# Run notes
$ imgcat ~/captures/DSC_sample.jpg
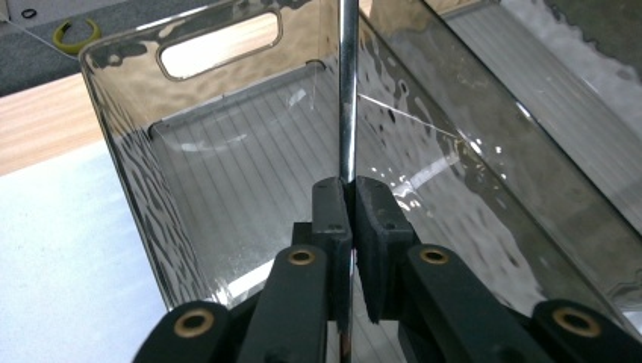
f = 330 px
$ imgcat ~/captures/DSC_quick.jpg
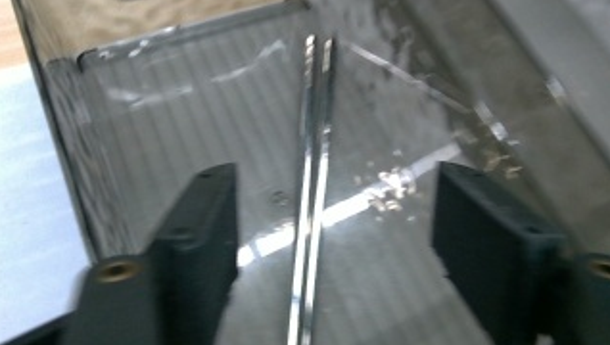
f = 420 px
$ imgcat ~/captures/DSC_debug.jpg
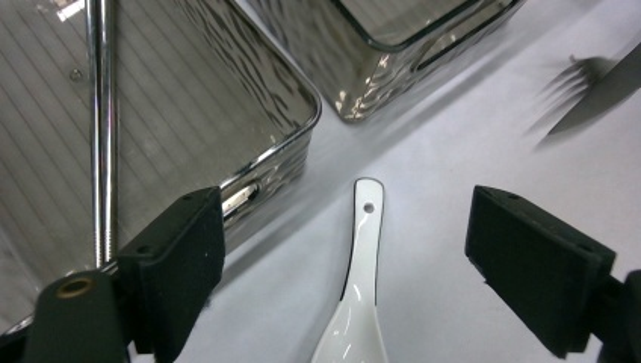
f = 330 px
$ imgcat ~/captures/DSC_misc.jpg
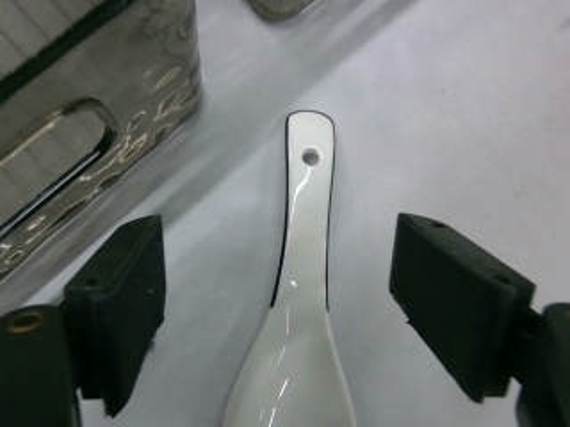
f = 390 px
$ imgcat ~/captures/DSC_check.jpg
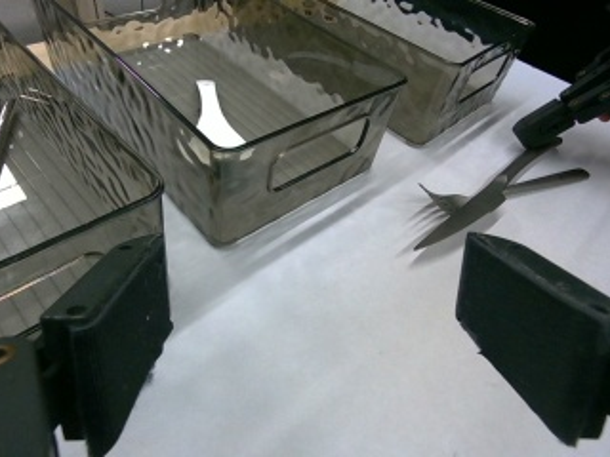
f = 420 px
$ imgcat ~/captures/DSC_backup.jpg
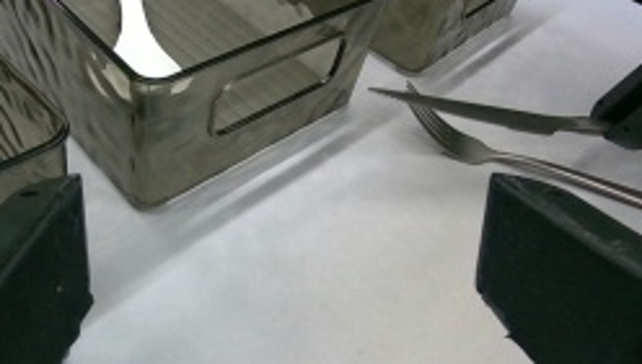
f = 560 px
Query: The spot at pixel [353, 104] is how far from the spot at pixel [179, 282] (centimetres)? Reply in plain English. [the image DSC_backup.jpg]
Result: Straight-line distance, the spot at pixel [179, 282] to the spot at pixel [353, 104]: 15.9 cm.
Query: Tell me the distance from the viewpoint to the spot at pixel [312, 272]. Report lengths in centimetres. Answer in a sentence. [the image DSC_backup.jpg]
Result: The distance from the camera to the spot at pixel [312, 272] comes out to 25.1 cm.
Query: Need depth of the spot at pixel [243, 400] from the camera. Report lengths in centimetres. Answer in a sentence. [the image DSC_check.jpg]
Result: Along the camera's viewing axis, the spot at pixel [243, 400] is 19.5 cm out.
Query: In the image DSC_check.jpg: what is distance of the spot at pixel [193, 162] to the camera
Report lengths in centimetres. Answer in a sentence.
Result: The camera is separated from the spot at pixel [193, 162] by 22.1 cm.
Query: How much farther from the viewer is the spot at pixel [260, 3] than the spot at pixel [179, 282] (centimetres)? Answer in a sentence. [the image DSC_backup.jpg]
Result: The depth gap between the spot at pixel [179, 282] and the farther spot at pixel [260, 3] is 12.4 cm.
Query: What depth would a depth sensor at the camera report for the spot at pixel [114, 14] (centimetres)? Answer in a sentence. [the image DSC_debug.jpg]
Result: The spot at pixel [114, 14] sits 20.3 cm from the camera.
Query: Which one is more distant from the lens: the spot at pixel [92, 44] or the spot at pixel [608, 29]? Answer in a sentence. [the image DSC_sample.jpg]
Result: Of the spot at pixel [92, 44] and the spot at pixel [608, 29], the one sitting further away is the spot at pixel [608, 29].
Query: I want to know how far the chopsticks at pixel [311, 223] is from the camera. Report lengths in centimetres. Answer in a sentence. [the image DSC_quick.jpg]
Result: The chopsticks at pixel [311, 223] appear at a camera distance of 21.5 cm.
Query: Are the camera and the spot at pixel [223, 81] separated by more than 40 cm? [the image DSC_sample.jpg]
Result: no
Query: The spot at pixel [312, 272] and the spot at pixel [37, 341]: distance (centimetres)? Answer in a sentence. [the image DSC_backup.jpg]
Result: The distance separating the spot at pixel [312, 272] and the spot at pixel [37, 341] is roughly 18.0 cm.
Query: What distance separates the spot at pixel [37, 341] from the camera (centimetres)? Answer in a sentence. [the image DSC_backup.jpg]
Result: From the look of it, the spot at pixel [37, 341] is 7.5 cm from the camera.
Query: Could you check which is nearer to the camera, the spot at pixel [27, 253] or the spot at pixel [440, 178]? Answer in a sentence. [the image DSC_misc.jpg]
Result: Between the spot at pixel [27, 253] and the spot at pixel [440, 178], the one closer to the camera is the spot at pixel [27, 253].
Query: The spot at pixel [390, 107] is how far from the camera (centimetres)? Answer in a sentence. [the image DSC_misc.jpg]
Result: The distance from the camera to the spot at pixel [390, 107] comes out to 14.9 cm.
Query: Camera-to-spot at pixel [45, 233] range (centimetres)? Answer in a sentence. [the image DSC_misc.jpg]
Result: The spot at pixel [45, 233] lies at roughly 11.5 cm from the camera.
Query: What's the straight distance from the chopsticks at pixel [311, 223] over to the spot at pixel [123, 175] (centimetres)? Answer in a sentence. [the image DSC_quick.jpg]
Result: A string stretched from the chopsticks at pixel [311, 223] to the spot at pixel [123, 175] would measure 10.0 cm.
